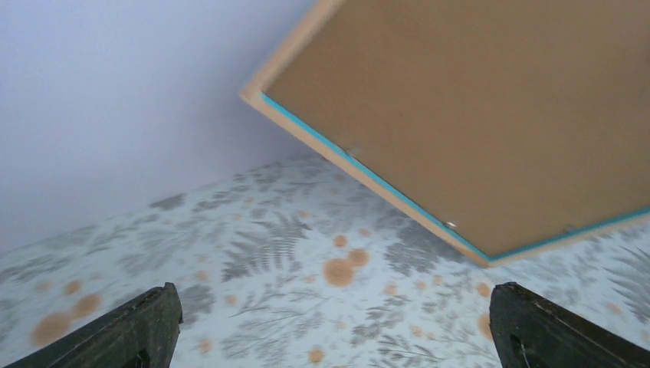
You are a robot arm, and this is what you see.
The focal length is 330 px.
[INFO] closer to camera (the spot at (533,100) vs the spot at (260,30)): the spot at (533,100)
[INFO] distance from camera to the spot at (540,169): 14.3 in
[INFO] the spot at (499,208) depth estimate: 16.6 in
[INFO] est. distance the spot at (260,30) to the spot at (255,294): 14.4 in
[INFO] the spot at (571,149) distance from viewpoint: 13.1 in
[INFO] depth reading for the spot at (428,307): 17.9 in
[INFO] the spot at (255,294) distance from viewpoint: 17.7 in
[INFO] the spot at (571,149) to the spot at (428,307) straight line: 10.3 in
